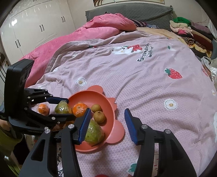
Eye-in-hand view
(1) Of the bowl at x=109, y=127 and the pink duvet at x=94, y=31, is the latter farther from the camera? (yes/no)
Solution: Yes
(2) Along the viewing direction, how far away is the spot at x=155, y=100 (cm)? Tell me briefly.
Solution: The spot at x=155, y=100 lies at roughly 17.0 centimeters from the camera.
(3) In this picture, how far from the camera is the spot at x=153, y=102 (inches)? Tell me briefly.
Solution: The spot at x=153, y=102 has a depth from the camera of 6.6 inches.
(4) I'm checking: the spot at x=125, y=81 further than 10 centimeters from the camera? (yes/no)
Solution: Yes
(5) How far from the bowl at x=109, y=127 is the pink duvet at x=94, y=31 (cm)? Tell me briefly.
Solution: From the pink duvet at x=94, y=31 to the bowl at x=109, y=127 it is 64.0 centimeters.
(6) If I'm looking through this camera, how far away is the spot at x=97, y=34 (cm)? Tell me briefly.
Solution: Measured from the camera, the spot at x=97, y=34 is 52.2 centimeters away.
